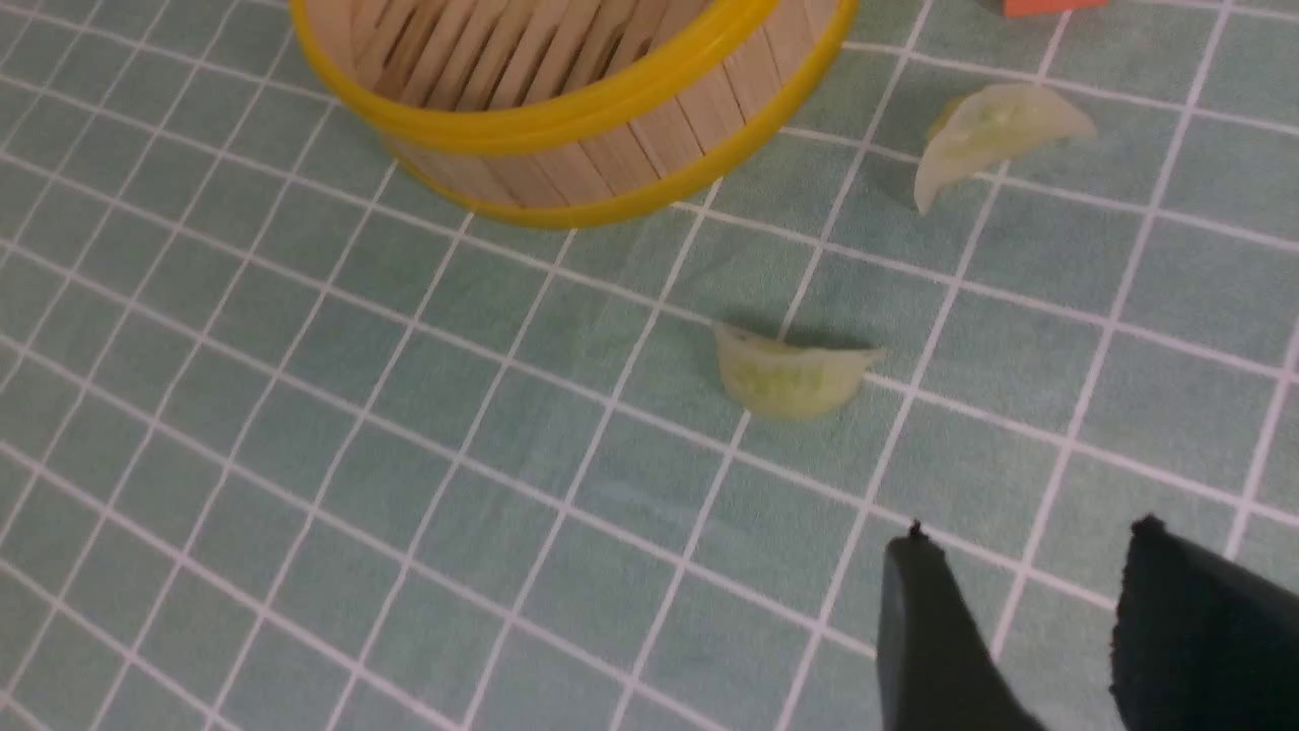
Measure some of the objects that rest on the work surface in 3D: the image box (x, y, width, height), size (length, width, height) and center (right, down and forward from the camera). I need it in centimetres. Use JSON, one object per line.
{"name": "yellow lemon wedge", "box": [713, 324, 171, 97], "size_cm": [5.3, 2.6, 2.4], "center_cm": [4.7, 0.6, 30.4]}
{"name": "yellow lemon wedge", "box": [914, 83, 183, 131], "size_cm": [6.1, 1.9, 2.6], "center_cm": [11.5, -7.6, 30.8]}

